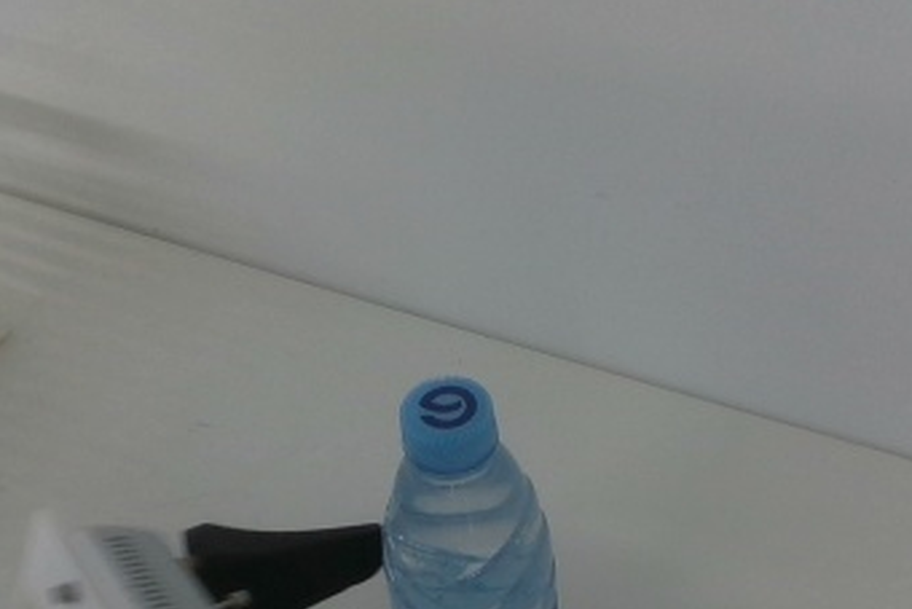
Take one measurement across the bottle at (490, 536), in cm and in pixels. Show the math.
Physical size ≈ 5.8 cm
Opposite edges: (385, 543), (549, 533)
Apparent size = √((549 − 385)² + (543 − 533)²) = 164 px
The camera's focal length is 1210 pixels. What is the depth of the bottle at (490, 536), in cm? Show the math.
Distance = focal length × physical size ÷ apparent size = 1210 × 5.8 ÷ 164 = 42.8 cm
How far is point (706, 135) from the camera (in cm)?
50.1
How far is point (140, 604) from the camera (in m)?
0.333
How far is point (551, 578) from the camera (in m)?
0.451
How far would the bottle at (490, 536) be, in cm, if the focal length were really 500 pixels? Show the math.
Distance = focal length × physical size ÷ apparent size = 500 × 5.8 ÷ 164 = 17.7 cm
